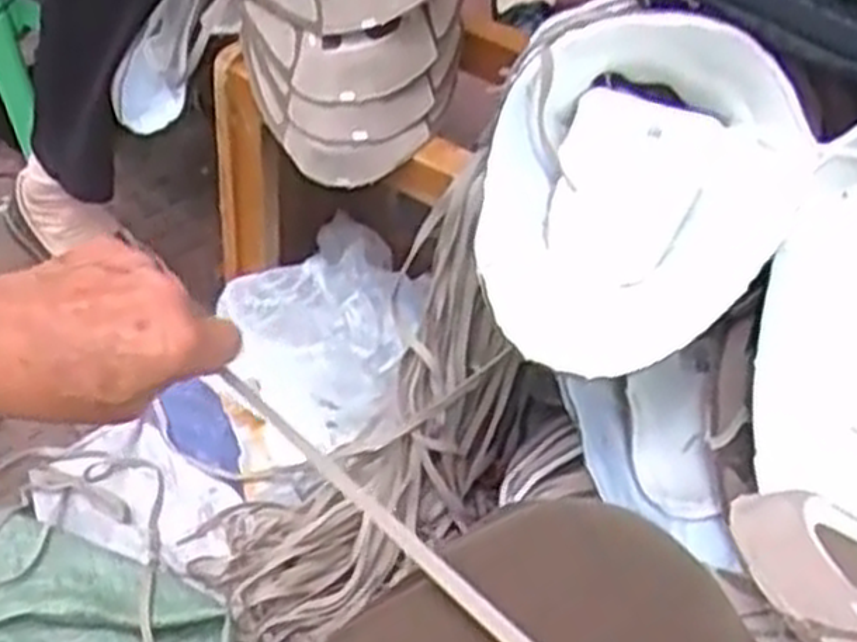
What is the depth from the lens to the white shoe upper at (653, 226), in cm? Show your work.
Edges: (634, 12), (634, 372)
Actual size across the line of sight ≈ 21.6 cm
Apparent size = 372 - 12 = 360 px
Focal length ≈ 1080 px
Depth = focal length * actual size / apparent size = 1080 * 21.6 / 360 = 64.8 cm
